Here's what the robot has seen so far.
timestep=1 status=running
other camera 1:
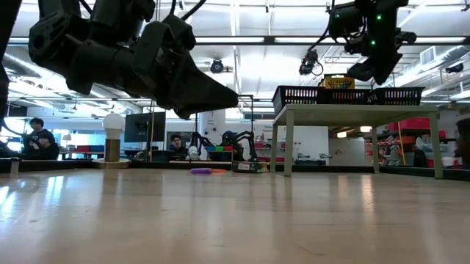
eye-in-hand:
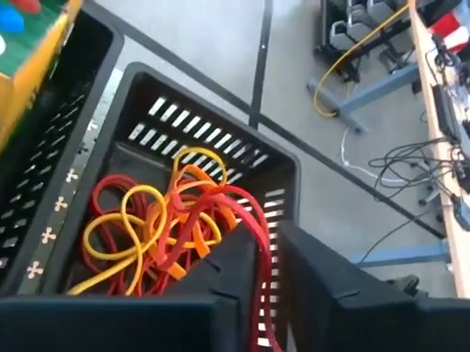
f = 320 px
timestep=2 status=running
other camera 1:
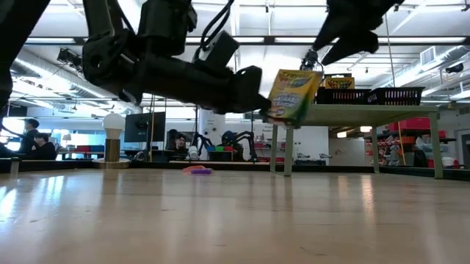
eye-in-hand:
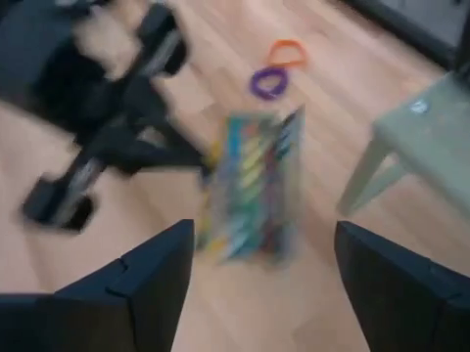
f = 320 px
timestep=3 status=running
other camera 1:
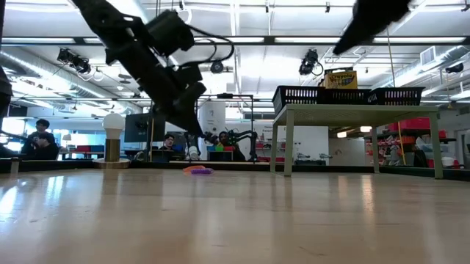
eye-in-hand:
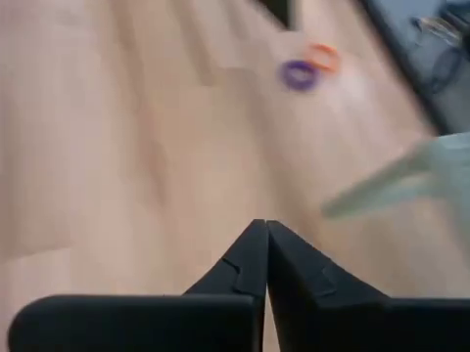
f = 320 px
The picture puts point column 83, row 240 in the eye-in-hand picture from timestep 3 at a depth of 1 foot.
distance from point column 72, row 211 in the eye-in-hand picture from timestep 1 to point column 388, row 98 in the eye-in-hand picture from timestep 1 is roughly 12 feet
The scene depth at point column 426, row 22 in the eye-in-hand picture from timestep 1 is 6 feet.
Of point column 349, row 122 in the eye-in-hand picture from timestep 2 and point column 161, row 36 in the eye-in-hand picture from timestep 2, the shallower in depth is point column 161, row 36 in the eye-in-hand picture from timestep 2.
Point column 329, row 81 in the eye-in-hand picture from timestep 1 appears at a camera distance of 8 feet.
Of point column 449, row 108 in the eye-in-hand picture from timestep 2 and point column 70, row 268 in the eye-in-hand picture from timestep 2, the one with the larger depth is point column 70, row 268 in the eye-in-hand picture from timestep 2.
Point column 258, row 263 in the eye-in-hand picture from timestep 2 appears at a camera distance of 1 foot.
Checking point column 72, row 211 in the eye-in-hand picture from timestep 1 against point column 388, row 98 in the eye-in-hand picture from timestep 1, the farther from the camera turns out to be point column 388, row 98 in the eye-in-hand picture from timestep 1.
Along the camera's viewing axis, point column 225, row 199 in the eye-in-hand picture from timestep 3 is 1 foot out.
